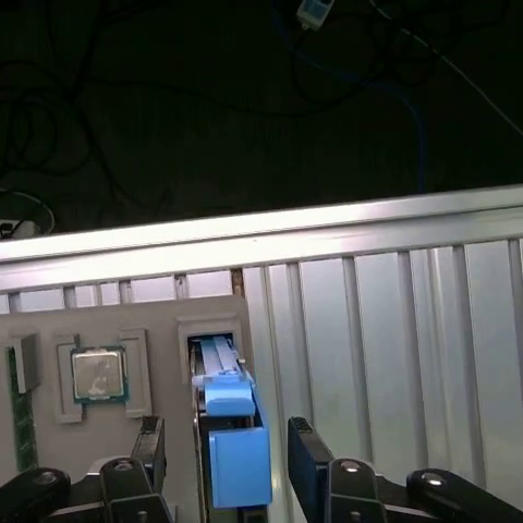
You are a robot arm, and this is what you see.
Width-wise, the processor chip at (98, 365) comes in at 3 cm.
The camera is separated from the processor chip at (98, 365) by 29 cm.
